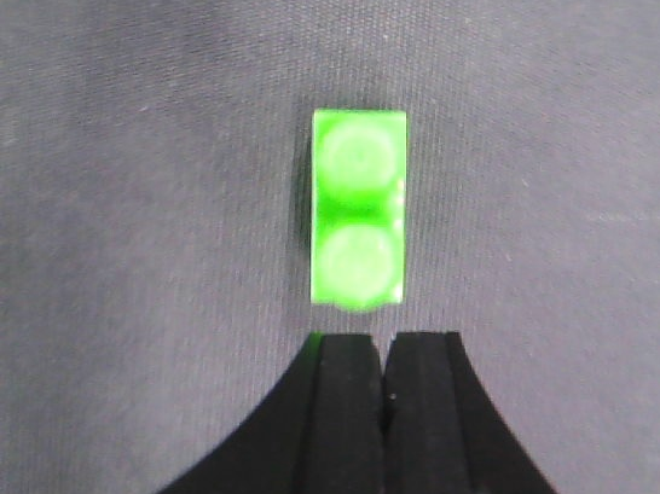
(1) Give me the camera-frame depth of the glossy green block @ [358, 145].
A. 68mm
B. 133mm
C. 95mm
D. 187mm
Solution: D
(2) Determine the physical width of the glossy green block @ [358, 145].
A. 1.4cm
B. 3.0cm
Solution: B
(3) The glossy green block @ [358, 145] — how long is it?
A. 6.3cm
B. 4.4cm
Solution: A
